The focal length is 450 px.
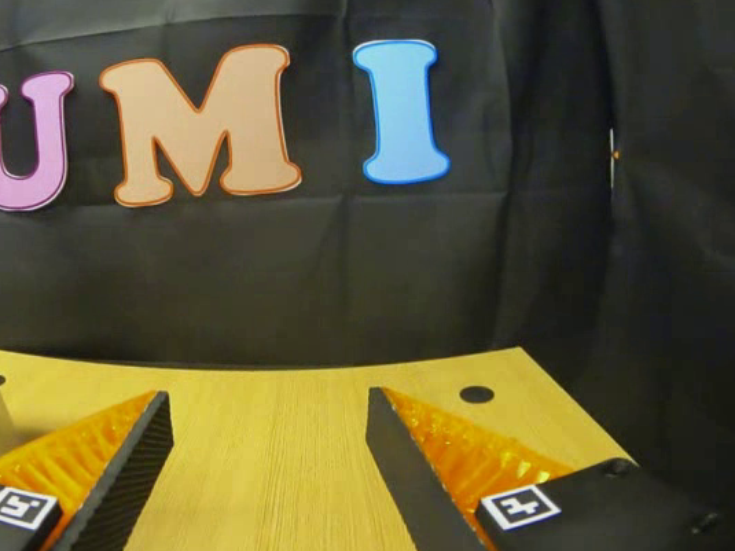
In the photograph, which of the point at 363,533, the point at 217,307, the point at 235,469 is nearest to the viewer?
the point at 363,533

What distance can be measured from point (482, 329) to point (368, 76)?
1.836 feet

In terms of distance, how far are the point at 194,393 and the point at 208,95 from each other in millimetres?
562

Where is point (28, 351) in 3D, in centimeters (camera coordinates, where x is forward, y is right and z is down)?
(72.6, -67.8, 19.7)

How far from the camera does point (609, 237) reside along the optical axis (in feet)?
2.82

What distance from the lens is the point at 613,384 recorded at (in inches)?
34.68

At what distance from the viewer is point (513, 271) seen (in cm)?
83.1

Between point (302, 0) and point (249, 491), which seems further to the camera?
point (302, 0)

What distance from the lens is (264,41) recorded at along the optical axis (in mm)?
673

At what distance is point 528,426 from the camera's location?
55.2 centimetres

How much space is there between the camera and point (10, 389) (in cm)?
55.5

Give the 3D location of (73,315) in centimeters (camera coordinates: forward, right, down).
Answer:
(72.5, -54.8, 9.8)

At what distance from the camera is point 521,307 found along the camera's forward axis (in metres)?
0.85

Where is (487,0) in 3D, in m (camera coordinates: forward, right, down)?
(0.718, 0.271, -0.589)

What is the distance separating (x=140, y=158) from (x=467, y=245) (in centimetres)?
60.4

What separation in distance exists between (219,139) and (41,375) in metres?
0.58

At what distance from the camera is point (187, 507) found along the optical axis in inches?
15.51

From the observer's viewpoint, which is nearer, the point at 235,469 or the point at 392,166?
the point at 235,469

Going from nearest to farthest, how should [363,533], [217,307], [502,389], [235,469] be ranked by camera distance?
[363,533], [235,469], [502,389], [217,307]

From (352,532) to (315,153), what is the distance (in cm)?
63.1

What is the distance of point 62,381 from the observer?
618mm

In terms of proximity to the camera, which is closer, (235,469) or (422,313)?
(235,469)

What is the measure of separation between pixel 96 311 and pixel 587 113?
3.475ft
